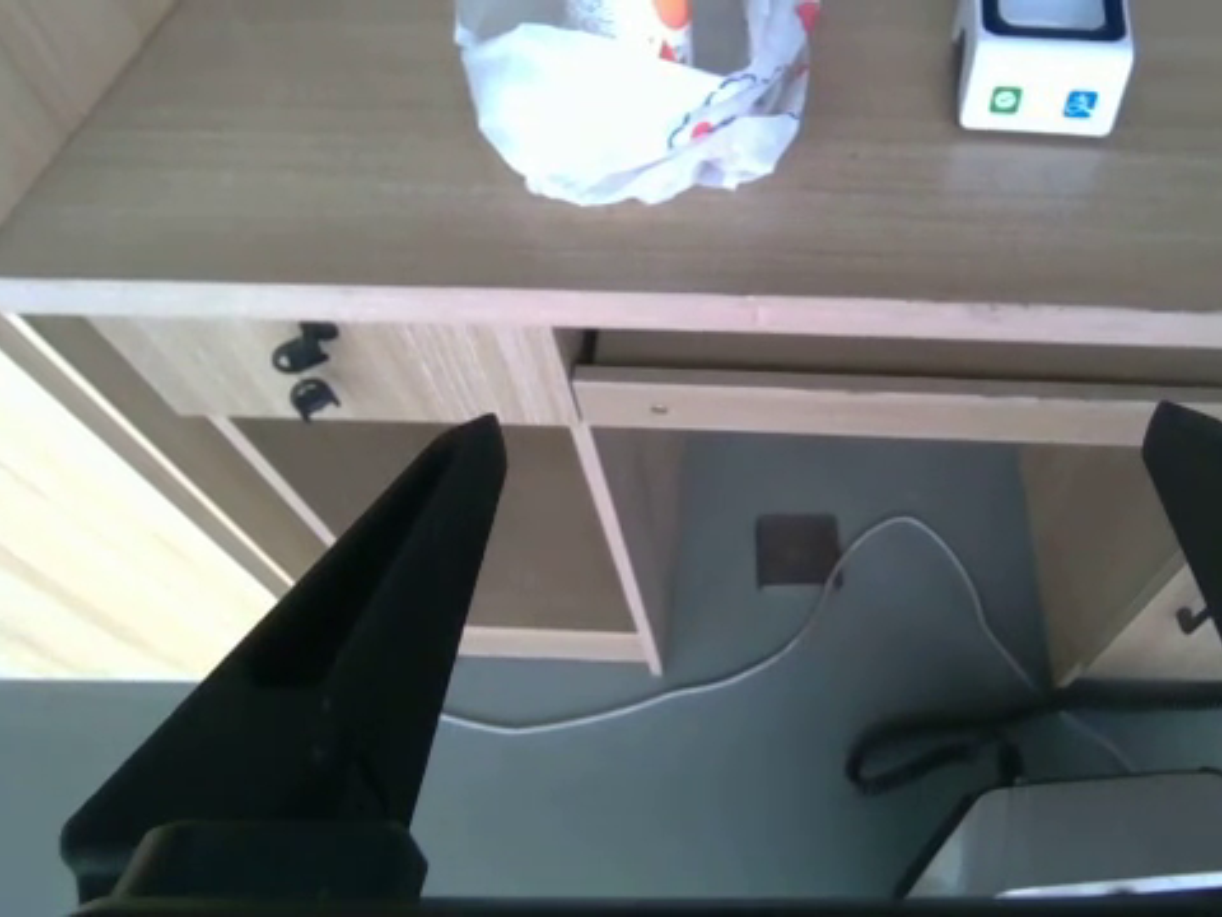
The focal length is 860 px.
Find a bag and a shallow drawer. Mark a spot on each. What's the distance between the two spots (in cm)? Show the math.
Bag: at (614, 92), depth ≈ 45.9 cm
Shallow drawer: at (948, 403), depth ≈ 56.5 cm
Difference in the image plane ≈ 26.0 cm
Depth difference = 56.5 - 45.9 = 10.6 cm
Total distance = sqrt(difference in the image plane^2 + depth difference^2) = sqrt(26.0^2 + 10.6^2) = 28.1 cm
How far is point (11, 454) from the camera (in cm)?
62.5
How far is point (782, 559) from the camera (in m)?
1.175
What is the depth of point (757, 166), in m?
0.505
